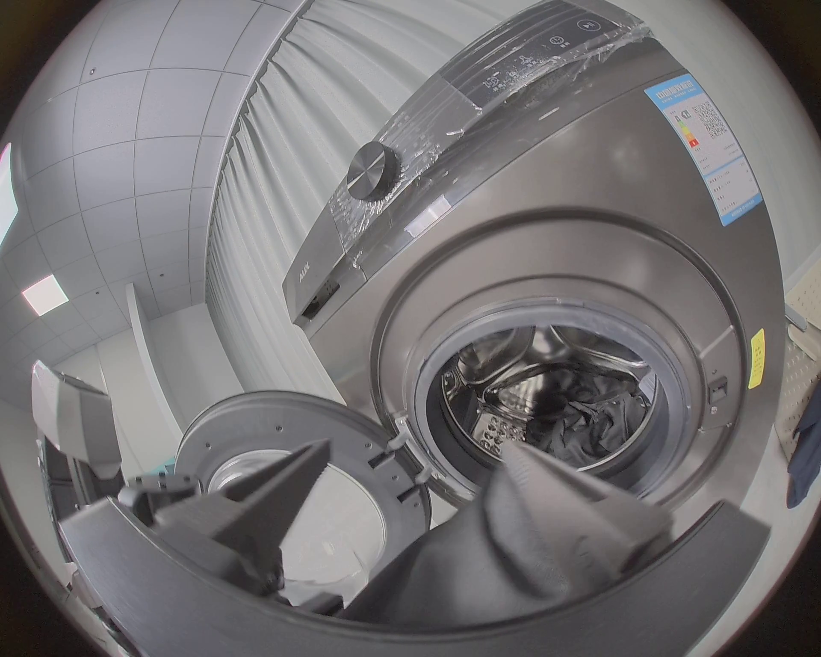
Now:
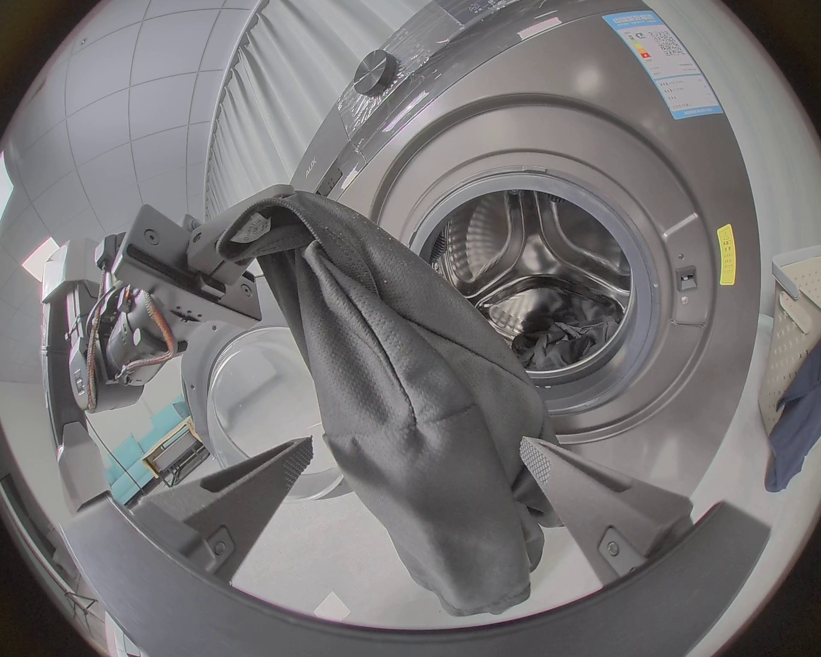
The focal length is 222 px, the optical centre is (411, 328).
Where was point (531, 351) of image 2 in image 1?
[548, 437]
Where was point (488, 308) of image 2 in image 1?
[497, 393]
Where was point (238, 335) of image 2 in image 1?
[235, 457]
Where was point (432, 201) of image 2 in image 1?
[445, 329]
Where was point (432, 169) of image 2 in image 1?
[443, 293]
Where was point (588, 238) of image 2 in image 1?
hidden
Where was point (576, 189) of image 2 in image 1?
[613, 323]
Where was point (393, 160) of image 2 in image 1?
[398, 282]
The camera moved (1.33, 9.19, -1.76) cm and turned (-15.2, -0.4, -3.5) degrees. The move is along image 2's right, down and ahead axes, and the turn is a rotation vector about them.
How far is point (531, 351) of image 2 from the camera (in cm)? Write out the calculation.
Same point in image 1: (548, 437)
Lens distortion: too large to triangulate
Depth by eye ~ 48.1 cm
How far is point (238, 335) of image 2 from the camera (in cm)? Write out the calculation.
Same point in image 1: (235, 457)
Lens distortion: too large to triangulate
Depth by eye ~ 30.4 cm
